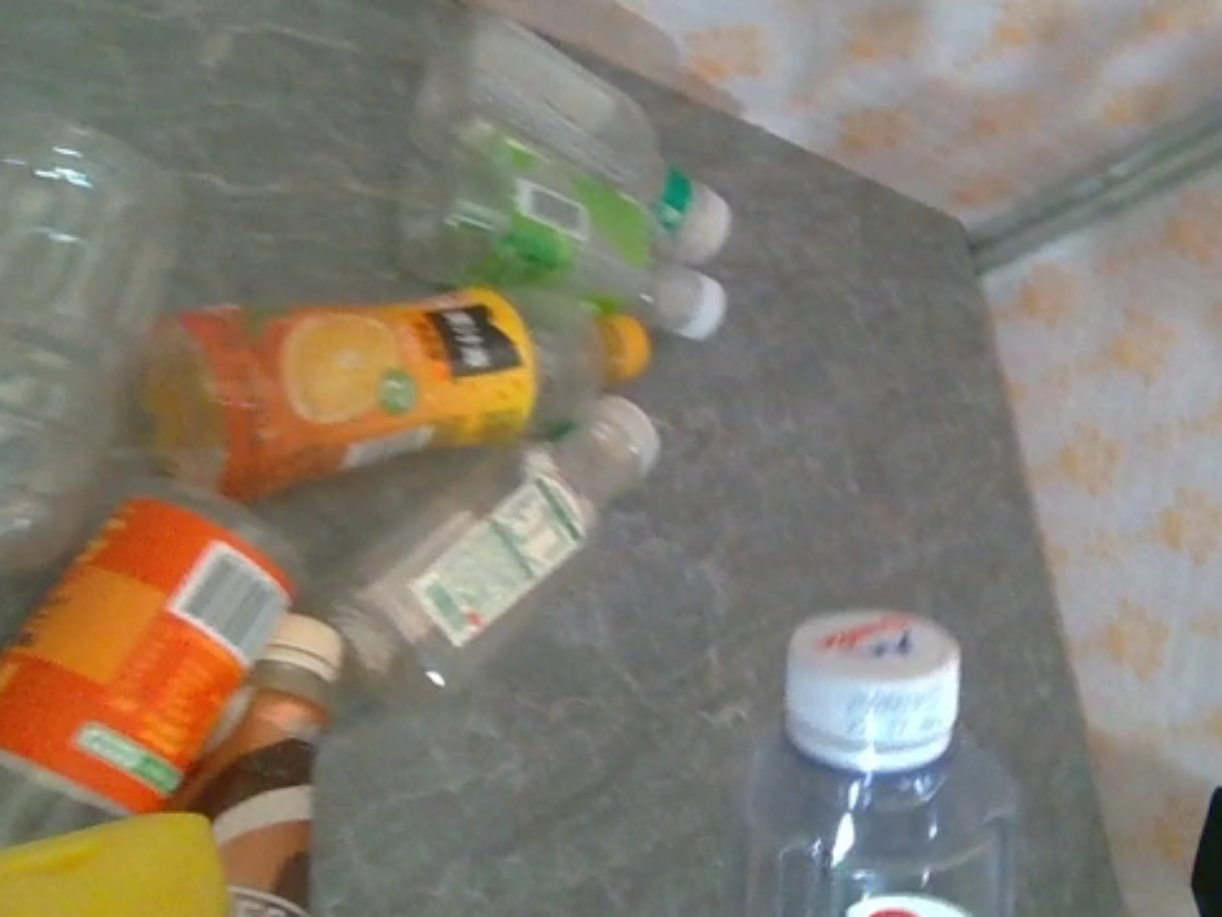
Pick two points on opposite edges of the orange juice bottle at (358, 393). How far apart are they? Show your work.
Real size ≈ 20.0 cm
Endpoints: (145, 409), (634, 374)
Size in the image = √((634 - 145)² + (409 - 374)²) = 490 px
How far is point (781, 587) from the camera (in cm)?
54.0
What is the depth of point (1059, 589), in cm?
78.6
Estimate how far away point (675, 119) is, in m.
0.597
